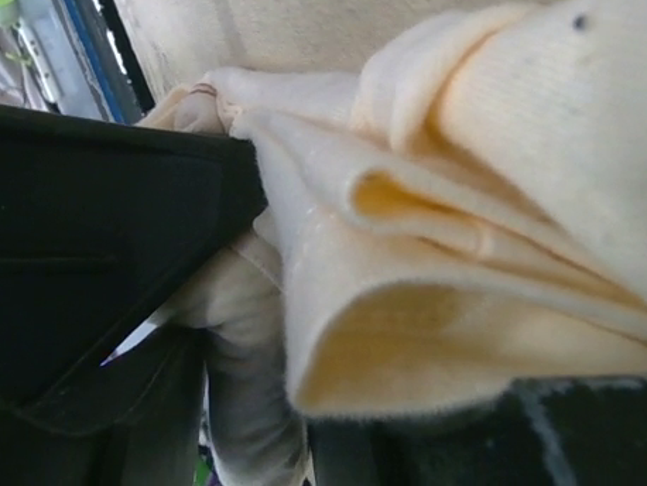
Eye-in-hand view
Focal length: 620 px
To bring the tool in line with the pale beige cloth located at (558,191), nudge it right.
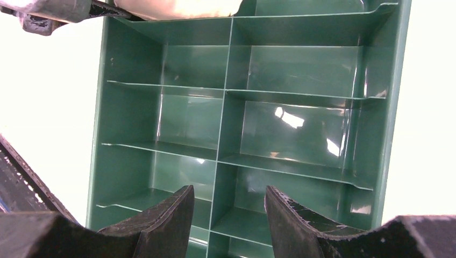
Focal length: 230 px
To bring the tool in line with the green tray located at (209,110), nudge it left.
